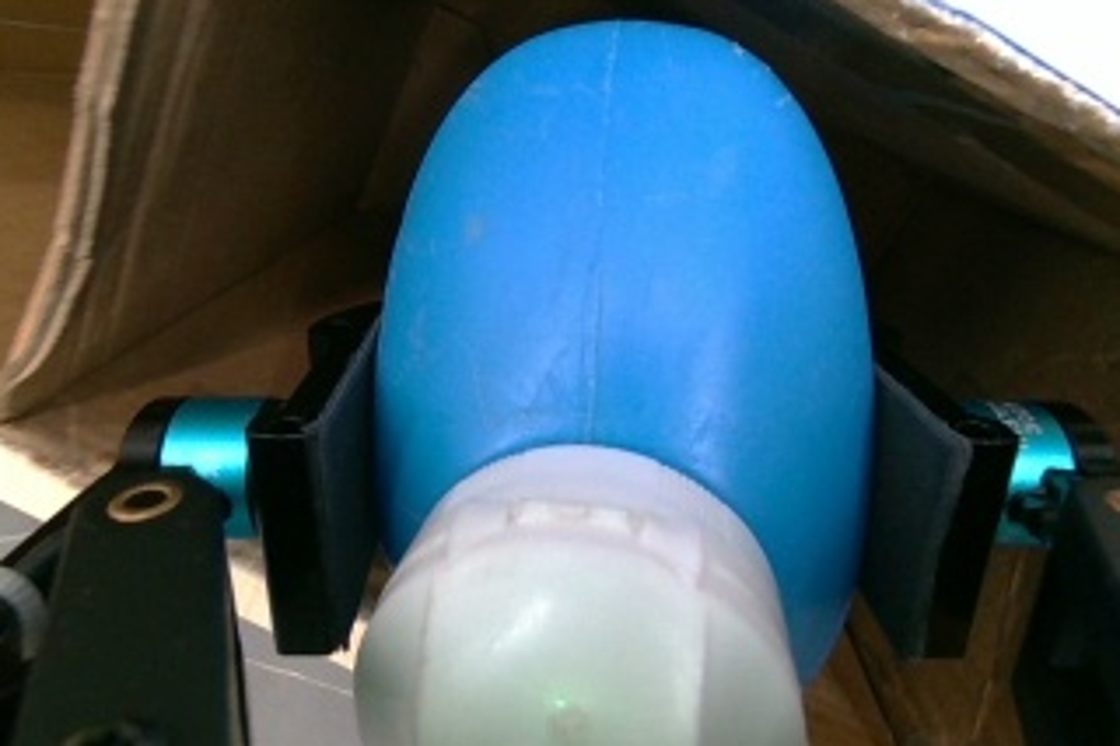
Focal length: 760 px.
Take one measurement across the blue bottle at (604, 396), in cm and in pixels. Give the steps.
True size ≈ 5.5 cm
Opposite edges: (380, 382), (869, 413)
Size in the image = √((869 − 380)² + (413 − 382)²) = 490 px
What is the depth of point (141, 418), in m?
0.081
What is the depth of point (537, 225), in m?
0.081
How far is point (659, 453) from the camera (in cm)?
7.5
